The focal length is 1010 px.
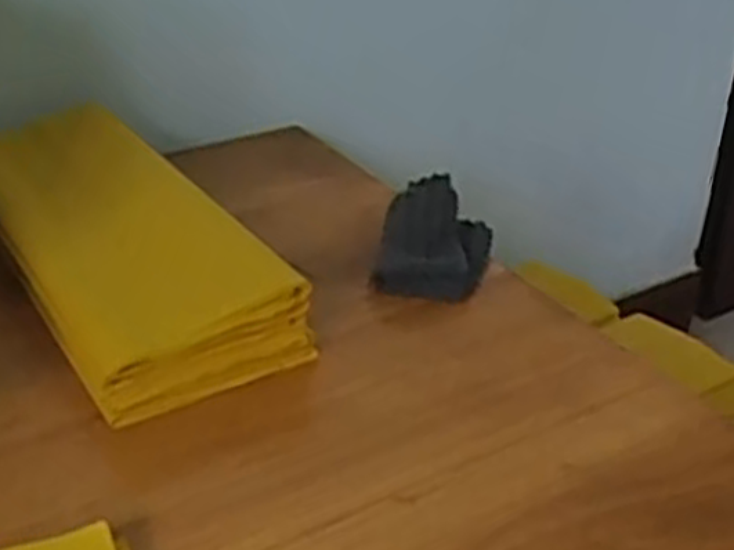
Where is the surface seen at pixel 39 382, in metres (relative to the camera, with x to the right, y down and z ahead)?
(-0.185, 0.060, 0.571)

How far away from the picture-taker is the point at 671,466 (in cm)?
51.0

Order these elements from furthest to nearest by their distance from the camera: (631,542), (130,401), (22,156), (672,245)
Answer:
1. (672,245)
2. (22,156)
3. (130,401)
4. (631,542)

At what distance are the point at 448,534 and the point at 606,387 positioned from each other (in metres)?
0.141

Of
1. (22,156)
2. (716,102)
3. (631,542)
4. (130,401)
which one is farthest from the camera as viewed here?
(716,102)

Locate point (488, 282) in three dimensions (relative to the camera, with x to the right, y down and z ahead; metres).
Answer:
(0.078, 0.005, 0.654)

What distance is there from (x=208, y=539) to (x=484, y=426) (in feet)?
0.519

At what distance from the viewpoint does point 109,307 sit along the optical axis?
54.9 cm

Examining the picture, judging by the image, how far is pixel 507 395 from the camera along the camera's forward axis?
1.832 ft

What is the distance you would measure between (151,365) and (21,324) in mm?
142

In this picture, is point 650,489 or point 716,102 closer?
point 650,489

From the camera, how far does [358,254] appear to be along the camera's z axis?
0.680 m

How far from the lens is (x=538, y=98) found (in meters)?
1.330

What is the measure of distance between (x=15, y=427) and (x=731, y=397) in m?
0.631

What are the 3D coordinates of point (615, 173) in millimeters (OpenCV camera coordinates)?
(328, -134, 1342)

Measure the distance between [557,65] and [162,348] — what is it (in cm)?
85.5

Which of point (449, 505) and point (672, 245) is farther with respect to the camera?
point (672, 245)

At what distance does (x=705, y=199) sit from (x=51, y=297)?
1.026m

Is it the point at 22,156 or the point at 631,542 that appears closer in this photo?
the point at 631,542

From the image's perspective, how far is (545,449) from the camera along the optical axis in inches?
20.38

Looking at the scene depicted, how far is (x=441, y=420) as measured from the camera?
541 millimetres

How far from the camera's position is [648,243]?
1.414 meters

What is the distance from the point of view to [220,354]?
1.787ft
